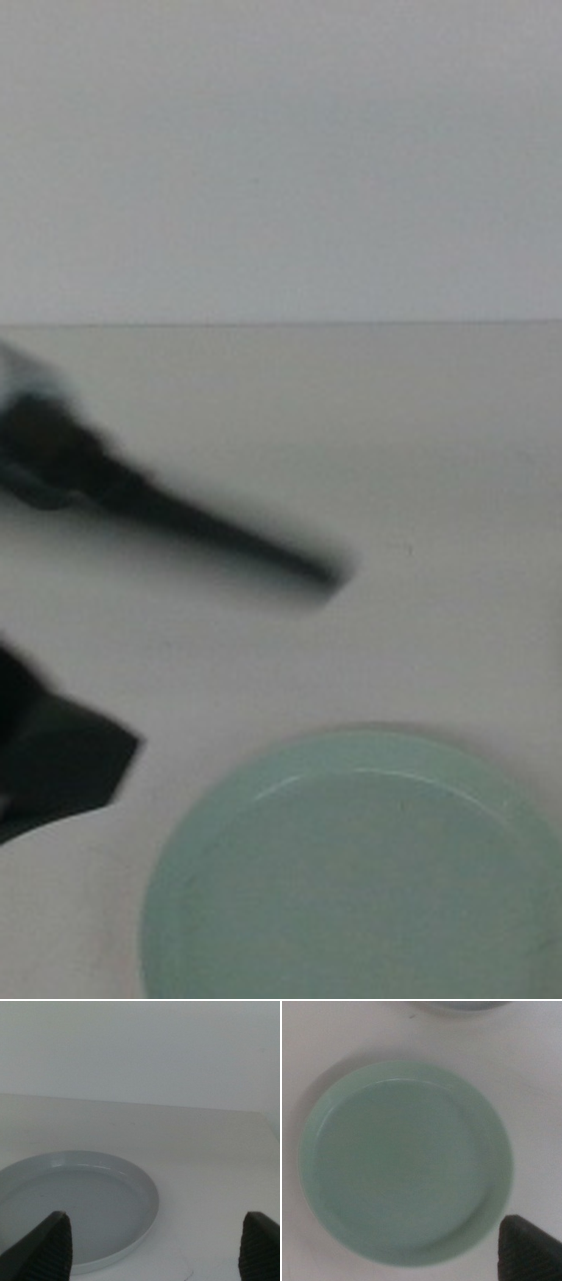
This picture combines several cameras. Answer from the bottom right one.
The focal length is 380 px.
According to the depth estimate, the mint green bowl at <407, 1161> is 35.8 cm from the camera.
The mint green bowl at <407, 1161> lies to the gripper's right.
